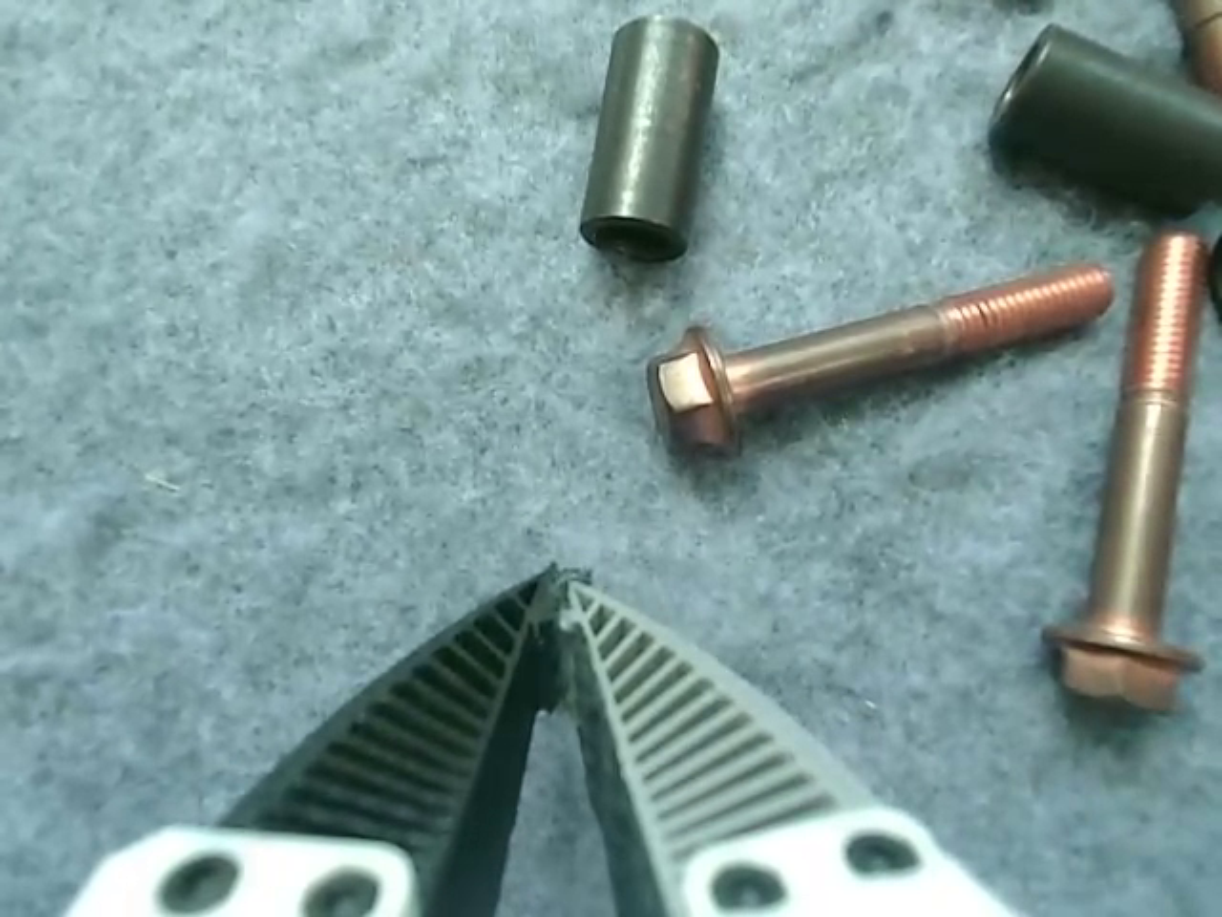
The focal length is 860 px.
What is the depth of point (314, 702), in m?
0.139
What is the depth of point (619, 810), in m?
0.091
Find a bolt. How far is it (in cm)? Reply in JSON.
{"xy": [869, 352], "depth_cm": 13.3}
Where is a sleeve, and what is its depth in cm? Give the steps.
Pixel: (650, 136)
Edges: (598, 128), (701, 147)
Size in pixels = √((701 - 598)² + (147 - 128)²) = 105 px
Real size ≈ 1.7 cm
Distance = focal length · real size / size in pixels = 860 · 1.7 / 105 = 13.9 cm
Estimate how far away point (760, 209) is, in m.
0.146
